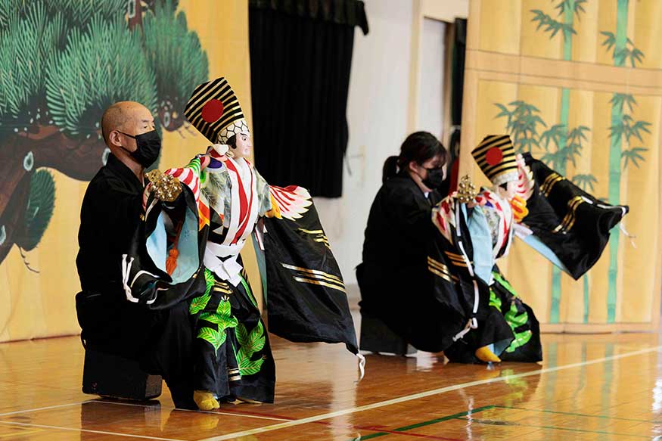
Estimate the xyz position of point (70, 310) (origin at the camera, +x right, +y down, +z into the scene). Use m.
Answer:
(-1.49, 0.52, 10.89)

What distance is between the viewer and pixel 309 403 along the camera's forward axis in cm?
712

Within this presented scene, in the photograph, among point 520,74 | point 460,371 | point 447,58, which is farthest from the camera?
point 447,58

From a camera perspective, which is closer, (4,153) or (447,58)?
(4,153)

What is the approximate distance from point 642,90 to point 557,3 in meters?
0.94

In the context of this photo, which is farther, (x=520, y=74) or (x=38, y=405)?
(x=520, y=74)

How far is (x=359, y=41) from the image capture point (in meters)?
17.4

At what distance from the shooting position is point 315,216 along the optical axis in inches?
289

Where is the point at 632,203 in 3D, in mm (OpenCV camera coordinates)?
(2125, -123, 13354)

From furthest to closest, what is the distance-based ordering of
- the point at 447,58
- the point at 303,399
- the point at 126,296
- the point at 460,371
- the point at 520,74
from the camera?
1. the point at 447,58
2. the point at 520,74
3. the point at 460,371
4. the point at 303,399
5. the point at 126,296

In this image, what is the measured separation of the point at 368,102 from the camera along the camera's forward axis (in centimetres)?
1777

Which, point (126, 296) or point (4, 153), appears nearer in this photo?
point (126, 296)

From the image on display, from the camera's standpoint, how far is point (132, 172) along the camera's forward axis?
693cm

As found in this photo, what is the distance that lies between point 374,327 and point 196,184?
367 cm

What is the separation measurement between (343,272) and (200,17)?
230 inches

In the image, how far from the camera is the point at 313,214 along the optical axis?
7324 millimetres

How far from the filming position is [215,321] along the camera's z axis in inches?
261

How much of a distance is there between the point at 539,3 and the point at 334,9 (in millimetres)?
3322

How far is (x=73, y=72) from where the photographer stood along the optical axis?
10809mm

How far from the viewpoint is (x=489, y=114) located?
1269 centimetres

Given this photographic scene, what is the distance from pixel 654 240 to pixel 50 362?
589 cm

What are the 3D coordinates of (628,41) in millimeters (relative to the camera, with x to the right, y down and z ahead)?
(2079, -1254, 13263)

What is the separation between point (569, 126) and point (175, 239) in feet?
22.8
